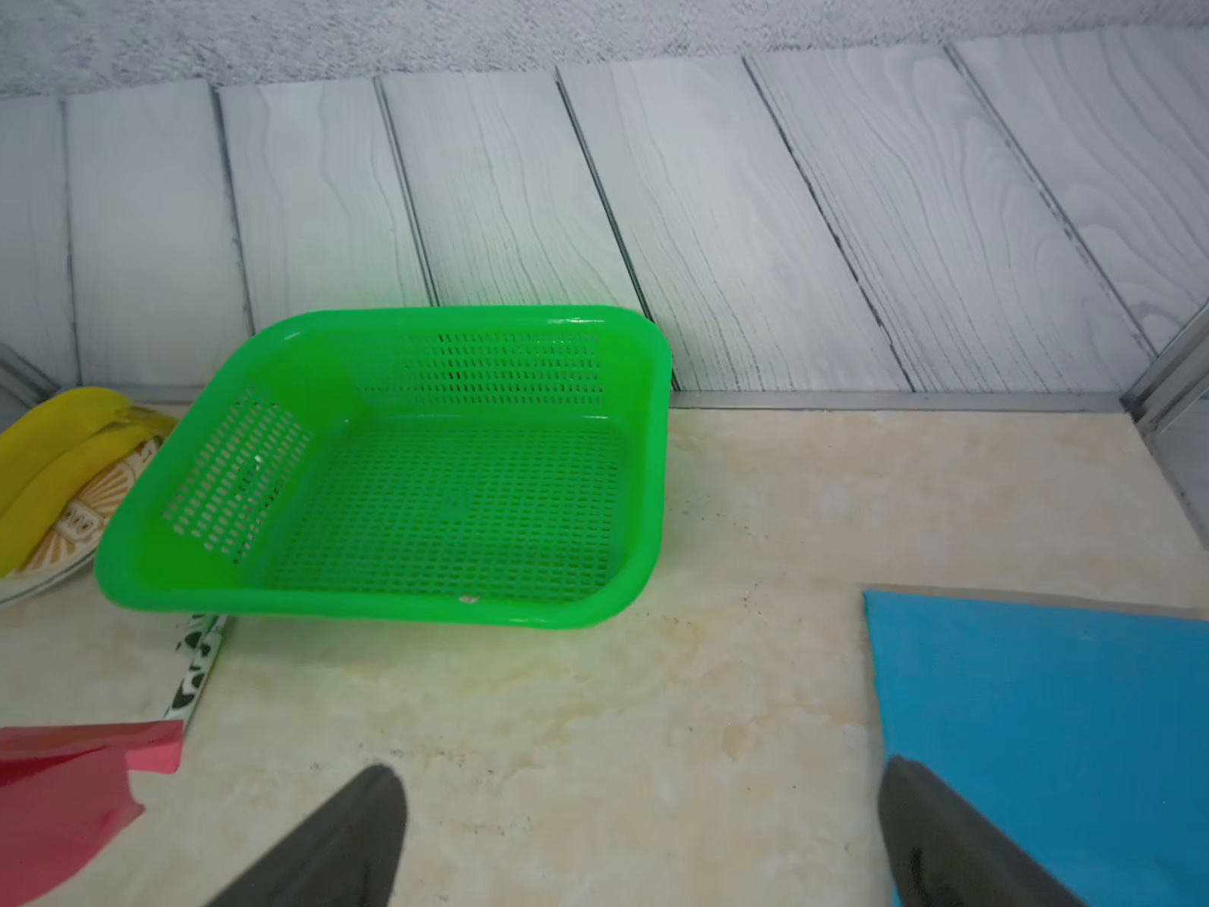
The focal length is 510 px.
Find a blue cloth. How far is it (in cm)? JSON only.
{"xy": [1120, 735], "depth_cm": 30.1}
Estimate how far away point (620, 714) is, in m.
0.34
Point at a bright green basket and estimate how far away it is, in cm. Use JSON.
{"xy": [409, 464], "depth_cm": 46.9}
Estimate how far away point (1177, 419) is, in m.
0.42
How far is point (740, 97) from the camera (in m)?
0.33
